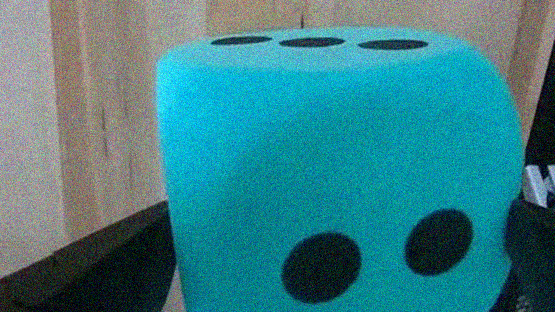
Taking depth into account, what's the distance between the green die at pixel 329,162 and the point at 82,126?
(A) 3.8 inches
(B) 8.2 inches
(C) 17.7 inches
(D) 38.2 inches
A
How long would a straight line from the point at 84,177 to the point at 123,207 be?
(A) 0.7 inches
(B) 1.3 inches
A
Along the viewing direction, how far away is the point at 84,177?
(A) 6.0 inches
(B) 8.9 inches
A
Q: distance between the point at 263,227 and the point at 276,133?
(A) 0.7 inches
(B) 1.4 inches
A
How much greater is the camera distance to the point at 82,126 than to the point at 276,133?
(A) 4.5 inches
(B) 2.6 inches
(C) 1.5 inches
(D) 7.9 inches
B
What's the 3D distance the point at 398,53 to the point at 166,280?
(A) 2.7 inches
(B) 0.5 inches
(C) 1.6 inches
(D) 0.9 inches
A
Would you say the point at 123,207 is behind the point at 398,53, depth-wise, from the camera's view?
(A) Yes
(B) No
A
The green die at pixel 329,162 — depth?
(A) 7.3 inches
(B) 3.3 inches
B
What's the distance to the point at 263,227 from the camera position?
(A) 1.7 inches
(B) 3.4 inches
B
